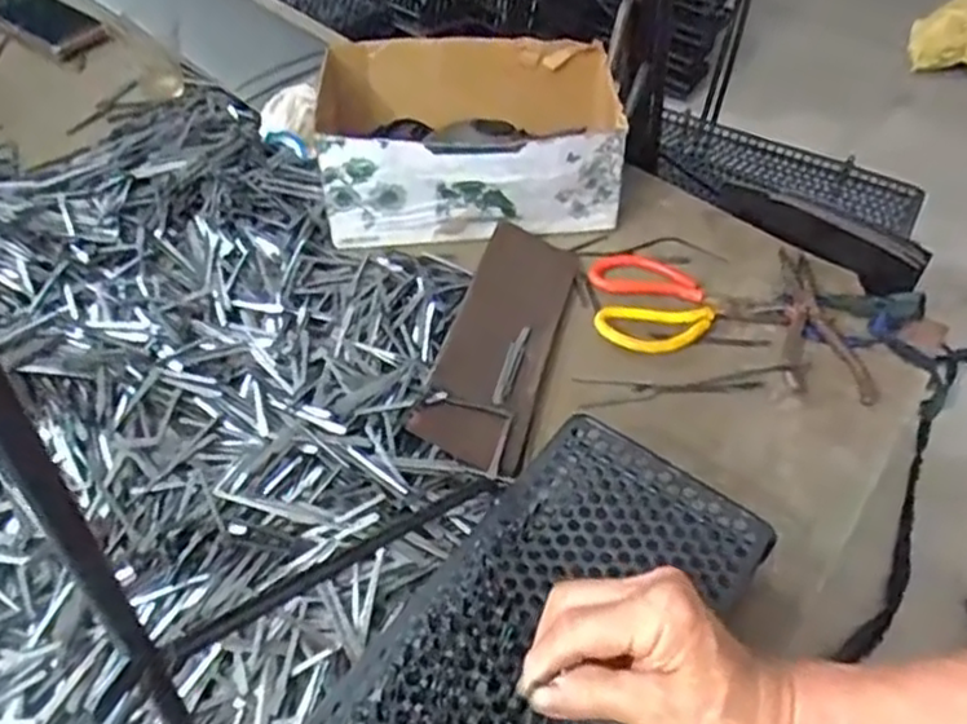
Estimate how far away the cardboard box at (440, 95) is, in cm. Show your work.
Opposite edges: (317, 148), (627, 126)
Actual span ≈ 30.9 cm
Span in the image = √((627 - 317)² + (148 - 126)²) = 311 px
Focal length ≈ 820 px
Distance from the camera = focal length × actual span / span in the image = 820 × 30.9 / 311 = 81.5 cm
